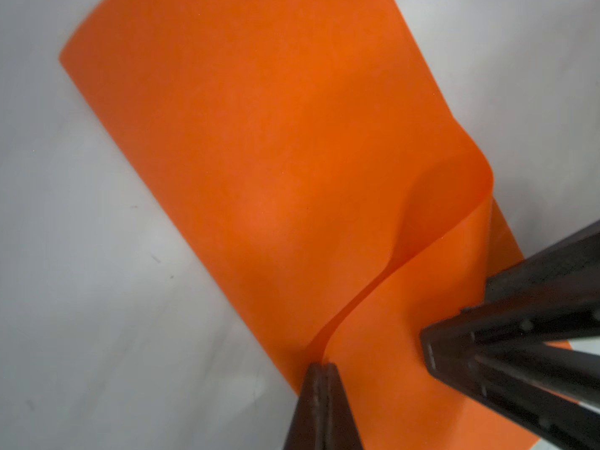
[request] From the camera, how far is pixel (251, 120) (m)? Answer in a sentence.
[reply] Pixel (251, 120) sits about 0.090 meters away.
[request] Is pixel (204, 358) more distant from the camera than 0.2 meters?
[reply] no
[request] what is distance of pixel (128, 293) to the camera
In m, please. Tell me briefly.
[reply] Roughly 0.089 meters from the viewpoint.
